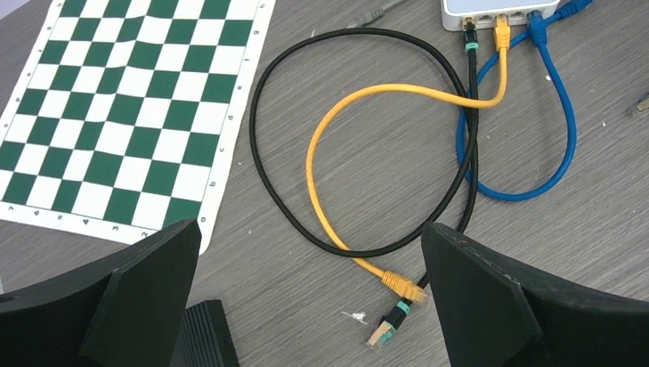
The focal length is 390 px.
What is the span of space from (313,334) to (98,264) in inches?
10.28

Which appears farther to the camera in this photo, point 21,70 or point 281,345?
point 21,70

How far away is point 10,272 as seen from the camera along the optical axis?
407 mm

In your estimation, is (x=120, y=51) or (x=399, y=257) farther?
(x=120, y=51)

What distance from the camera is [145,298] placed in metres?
0.102

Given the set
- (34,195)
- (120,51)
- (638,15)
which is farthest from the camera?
(120,51)

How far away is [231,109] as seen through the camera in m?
0.413

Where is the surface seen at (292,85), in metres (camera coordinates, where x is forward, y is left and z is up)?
(0.408, 0.034, 0.104)

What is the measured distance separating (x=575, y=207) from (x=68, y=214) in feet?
1.628

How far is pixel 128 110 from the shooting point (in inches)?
17.32

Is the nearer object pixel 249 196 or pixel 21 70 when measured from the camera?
pixel 249 196

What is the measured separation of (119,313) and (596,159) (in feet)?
1.214

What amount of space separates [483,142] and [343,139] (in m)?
0.129

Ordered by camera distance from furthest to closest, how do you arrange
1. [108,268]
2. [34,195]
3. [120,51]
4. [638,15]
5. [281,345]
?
[120,51]
[34,195]
[638,15]
[281,345]
[108,268]

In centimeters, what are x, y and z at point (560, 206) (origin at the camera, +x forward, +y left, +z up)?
(32.2, -19.6, -1.9)

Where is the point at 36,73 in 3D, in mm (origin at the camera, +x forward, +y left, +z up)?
(488, 377, 144)

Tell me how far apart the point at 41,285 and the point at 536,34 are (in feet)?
1.331

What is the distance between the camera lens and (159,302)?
111 millimetres

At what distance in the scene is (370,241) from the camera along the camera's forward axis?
1.127 feet

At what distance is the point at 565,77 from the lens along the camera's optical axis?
0.353m

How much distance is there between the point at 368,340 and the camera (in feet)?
1.049

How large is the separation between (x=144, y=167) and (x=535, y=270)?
0.403 meters

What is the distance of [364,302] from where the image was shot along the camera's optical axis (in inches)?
12.96
